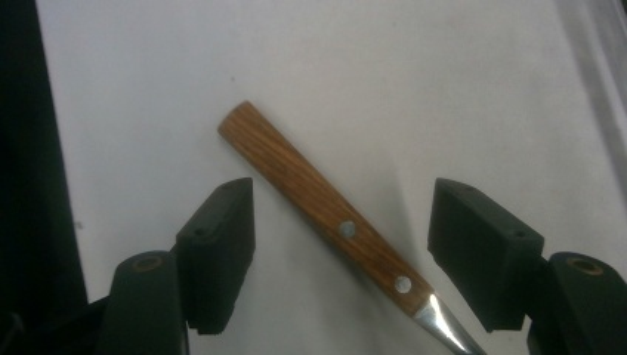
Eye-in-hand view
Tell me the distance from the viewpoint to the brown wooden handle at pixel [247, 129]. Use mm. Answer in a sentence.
The brown wooden handle at pixel [247, 129] lies at roughly 126 mm from the camera.
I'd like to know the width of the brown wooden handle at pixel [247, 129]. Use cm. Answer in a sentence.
To grasp the brown wooden handle at pixel [247, 129], the gripper must open about 1.4 cm.
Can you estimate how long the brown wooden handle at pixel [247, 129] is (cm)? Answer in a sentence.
The estimated length of the brown wooden handle at pixel [247, 129] is 10.3 cm.
